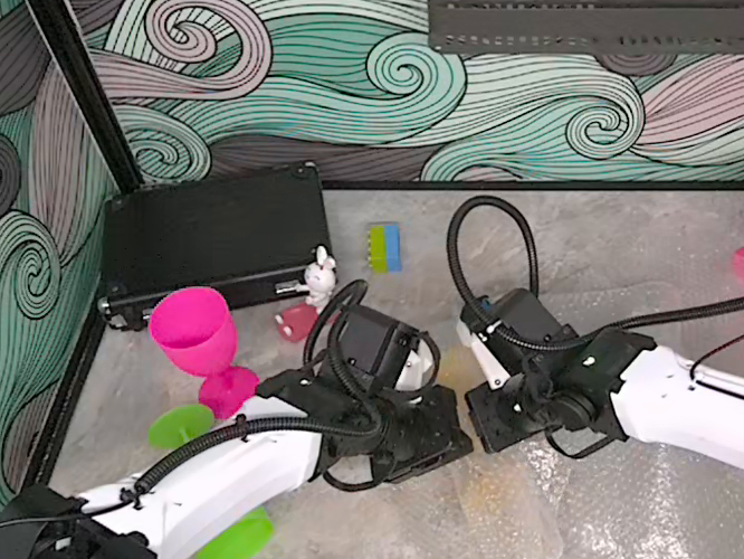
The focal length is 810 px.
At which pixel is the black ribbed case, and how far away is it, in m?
(254, 230), 1.197 m
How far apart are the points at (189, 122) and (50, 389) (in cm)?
41.4
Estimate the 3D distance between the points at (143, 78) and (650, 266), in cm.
76.7
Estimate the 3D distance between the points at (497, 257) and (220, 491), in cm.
66.7
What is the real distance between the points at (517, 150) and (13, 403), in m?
0.743
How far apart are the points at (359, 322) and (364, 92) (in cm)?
55.1
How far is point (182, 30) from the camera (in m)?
1.079
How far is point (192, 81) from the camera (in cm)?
114.9
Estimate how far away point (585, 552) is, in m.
0.868
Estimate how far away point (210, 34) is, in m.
1.083
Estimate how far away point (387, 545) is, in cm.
88.5
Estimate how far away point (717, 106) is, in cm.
117.8
